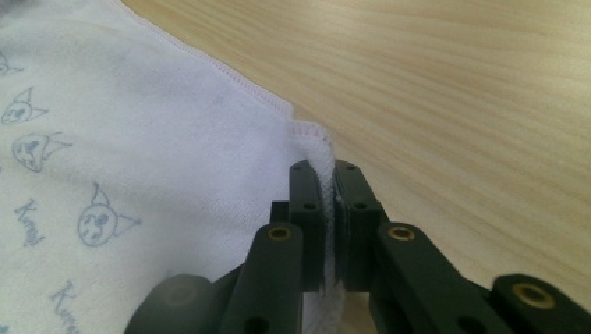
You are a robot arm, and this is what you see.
[INFO] the spot at <509, 195> depth (from camera) (mm): 110
[INFO] the spot at <36, 92> depth (from camera) (mm): 179
[INFO] the spot at <538, 199> depth (from camera) (mm): 108
[INFO] the spot at <152, 68> depth (from camera) (mm): 168
